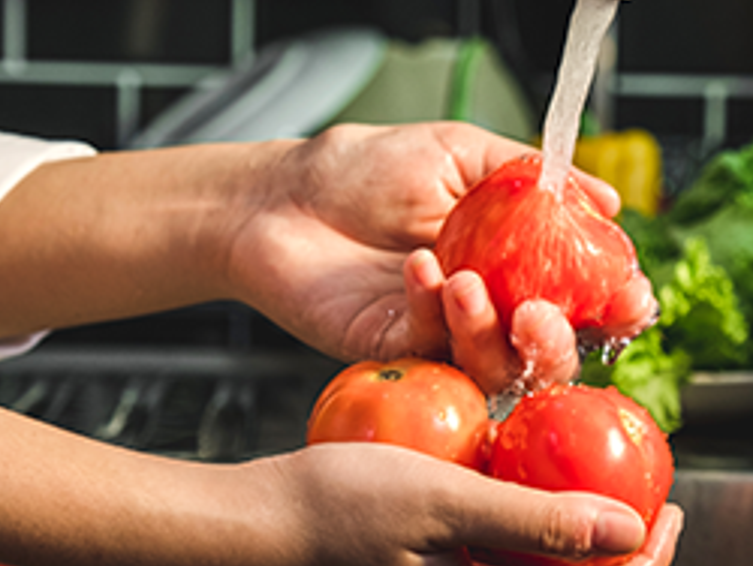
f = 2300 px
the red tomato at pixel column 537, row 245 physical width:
7.5 cm
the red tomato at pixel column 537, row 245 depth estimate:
90.0 cm
